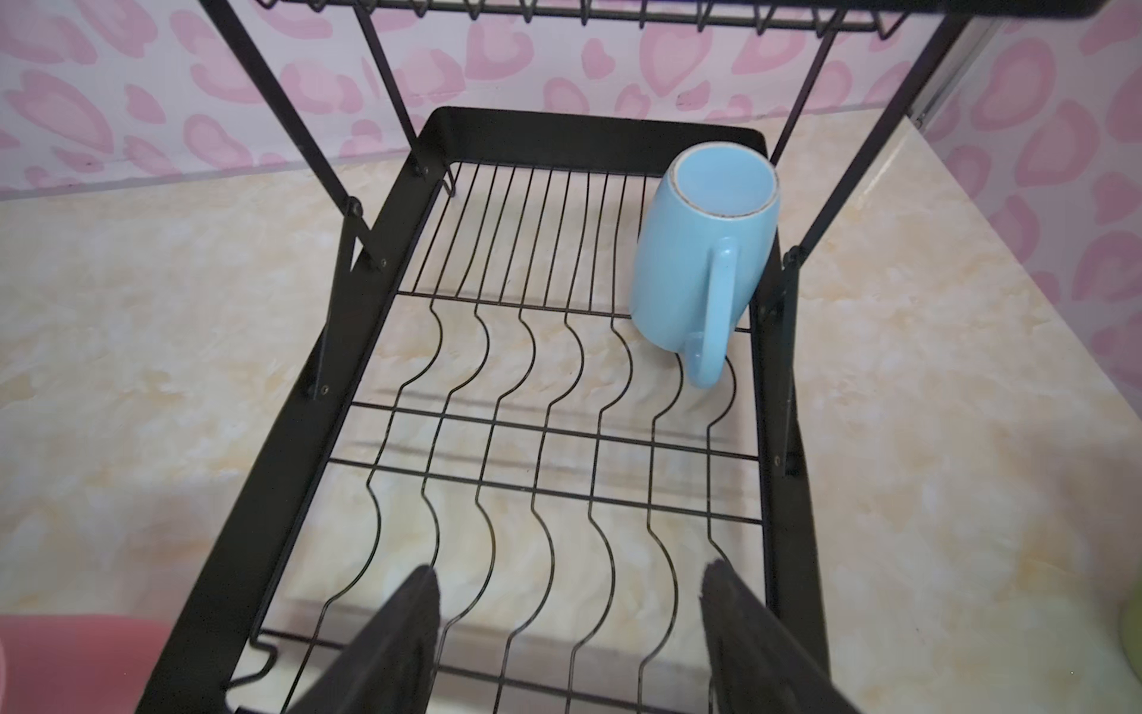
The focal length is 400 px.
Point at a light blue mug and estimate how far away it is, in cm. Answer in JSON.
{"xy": [711, 216], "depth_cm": 20.2}
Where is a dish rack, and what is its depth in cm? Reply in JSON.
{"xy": [489, 440], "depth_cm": 26.5}
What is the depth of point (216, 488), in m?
0.279
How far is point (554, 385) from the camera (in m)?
0.283
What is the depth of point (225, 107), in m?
0.406
